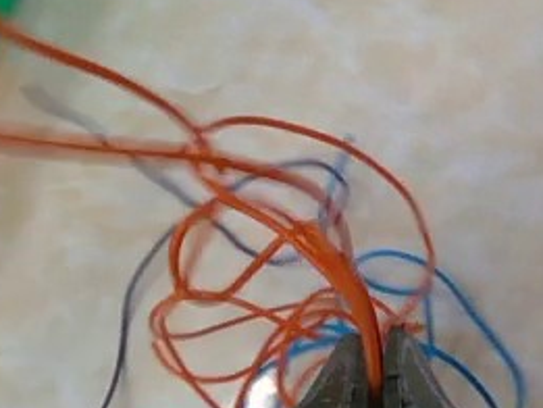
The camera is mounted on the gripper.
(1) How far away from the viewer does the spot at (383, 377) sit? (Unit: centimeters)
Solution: 11.7cm.
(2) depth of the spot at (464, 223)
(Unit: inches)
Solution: 10.6in.
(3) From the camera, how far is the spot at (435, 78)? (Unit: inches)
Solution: 11.6in.
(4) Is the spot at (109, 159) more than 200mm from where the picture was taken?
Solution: Yes.
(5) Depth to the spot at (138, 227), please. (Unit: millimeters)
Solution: 325mm.
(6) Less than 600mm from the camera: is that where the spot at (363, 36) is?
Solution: Yes.
